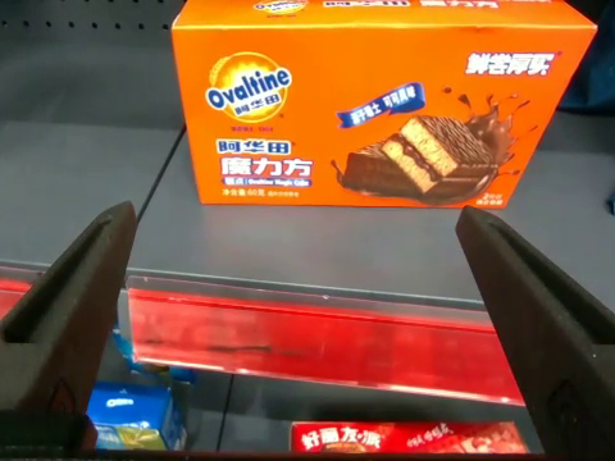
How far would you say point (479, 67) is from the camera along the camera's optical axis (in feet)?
0.71

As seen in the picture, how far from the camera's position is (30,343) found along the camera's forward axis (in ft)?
0.23

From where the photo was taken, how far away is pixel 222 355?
234 mm

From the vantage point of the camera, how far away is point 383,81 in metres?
0.22

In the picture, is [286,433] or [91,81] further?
[286,433]

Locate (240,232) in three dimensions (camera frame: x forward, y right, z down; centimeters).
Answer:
(25.7, -4.2, 0.1)

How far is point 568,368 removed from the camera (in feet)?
0.27

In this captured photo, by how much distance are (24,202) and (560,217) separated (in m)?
0.35

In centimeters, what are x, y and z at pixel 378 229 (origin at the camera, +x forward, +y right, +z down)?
(26.5, 4.3, 0.0)

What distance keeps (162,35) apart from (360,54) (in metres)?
0.33

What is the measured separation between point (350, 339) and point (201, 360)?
0.278 ft

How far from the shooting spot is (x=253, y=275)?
0.23m

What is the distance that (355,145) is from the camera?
246 millimetres

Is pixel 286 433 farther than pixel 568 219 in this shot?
Yes

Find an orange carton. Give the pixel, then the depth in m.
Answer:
(376, 104), 0.228 m

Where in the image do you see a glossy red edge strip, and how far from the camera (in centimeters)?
(309, 325), 22.6 centimeters

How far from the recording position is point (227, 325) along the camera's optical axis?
0.750ft

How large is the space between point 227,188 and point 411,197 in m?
0.12

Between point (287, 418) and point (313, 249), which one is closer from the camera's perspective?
point (313, 249)
